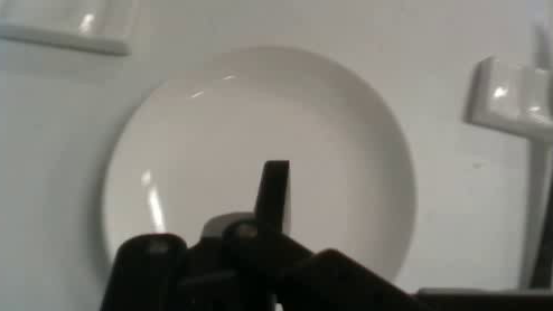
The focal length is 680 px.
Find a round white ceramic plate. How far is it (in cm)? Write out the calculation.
Pixel: (195, 145)
Edges: (117, 146), (411, 168)
Span in pixels = √((411 − 117)² + (168 − 146)²) = 295 px
Real span ≈ 17.5 cm
Distance from the camera = focal length × real span ÷ span in pixels = 680 × 17.5 ÷ 295 = 40.3 cm
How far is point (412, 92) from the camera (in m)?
0.447
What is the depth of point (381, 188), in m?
0.414
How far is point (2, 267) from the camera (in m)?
0.391
